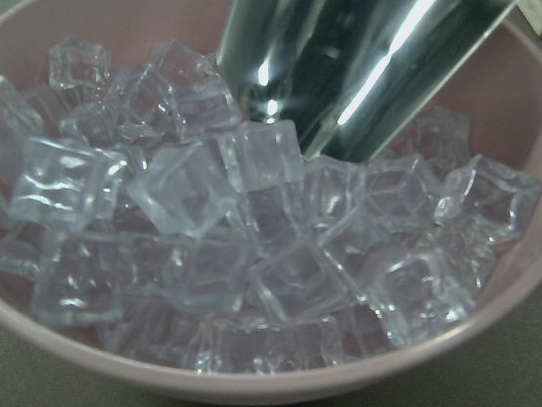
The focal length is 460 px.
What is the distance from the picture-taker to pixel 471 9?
0.478ft

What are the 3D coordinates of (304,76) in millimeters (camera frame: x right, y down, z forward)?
(13, -50, 178)

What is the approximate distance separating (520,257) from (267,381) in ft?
0.27

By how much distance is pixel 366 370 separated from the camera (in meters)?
0.08

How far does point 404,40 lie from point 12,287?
142 millimetres

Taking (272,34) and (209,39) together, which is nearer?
(272,34)

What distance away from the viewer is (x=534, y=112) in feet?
0.48

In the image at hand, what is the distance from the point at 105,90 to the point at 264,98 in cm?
6.5

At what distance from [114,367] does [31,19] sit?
0.477 feet

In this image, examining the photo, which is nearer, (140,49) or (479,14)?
(479,14)

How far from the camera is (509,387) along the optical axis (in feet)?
0.59

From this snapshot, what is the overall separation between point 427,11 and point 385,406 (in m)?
0.14

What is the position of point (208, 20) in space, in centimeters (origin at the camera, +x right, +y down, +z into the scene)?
(-2.9, -8.6, 21.3)

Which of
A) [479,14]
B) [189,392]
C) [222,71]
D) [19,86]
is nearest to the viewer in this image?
[189,392]

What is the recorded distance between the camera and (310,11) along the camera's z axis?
0.17 metres

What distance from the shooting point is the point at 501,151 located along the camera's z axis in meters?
0.16

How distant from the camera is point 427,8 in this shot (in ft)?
0.50

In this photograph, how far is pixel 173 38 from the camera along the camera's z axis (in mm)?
212

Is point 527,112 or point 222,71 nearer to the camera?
point 527,112

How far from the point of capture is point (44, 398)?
0.18 meters

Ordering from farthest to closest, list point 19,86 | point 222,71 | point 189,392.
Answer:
point 222,71 → point 19,86 → point 189,392

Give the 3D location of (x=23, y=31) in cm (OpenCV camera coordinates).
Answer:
(-9.2, -6.4, 17.0)

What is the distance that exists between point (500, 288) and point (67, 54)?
17.5 centimetres
